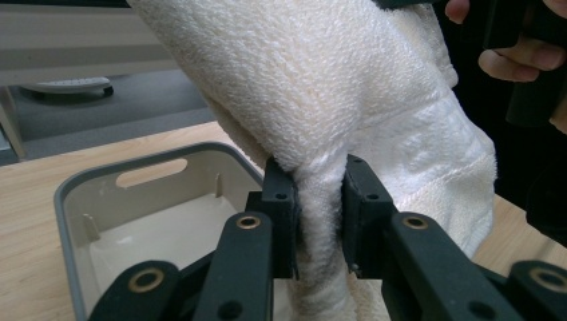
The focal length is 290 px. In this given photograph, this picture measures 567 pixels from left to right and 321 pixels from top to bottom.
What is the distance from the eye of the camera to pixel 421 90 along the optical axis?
0.394 ft

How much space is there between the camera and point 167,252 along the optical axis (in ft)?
1.104

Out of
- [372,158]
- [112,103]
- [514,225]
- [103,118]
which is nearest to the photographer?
[372,158]

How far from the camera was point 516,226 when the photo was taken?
0.473 meters

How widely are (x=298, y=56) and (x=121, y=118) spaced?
5.787ft

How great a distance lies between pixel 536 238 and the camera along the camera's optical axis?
456mm

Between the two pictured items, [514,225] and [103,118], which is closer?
[514,225]

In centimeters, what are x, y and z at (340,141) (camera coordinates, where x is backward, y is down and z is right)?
(-9.0, -0.6, 1.7)

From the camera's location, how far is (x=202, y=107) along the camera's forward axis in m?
1.830

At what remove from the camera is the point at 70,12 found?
110.1 cm

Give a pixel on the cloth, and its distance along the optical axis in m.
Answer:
(321,134), 0.085 m

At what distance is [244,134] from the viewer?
0.320 feet

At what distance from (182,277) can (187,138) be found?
50.1 cm

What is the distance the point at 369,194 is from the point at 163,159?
321mm

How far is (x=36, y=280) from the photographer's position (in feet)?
0.950

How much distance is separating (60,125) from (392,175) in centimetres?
179.2

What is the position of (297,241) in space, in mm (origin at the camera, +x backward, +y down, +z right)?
(-91, 25, 4)

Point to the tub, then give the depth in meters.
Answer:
[133, 201], 0.350 meters

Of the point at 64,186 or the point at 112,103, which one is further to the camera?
the point at 112,103
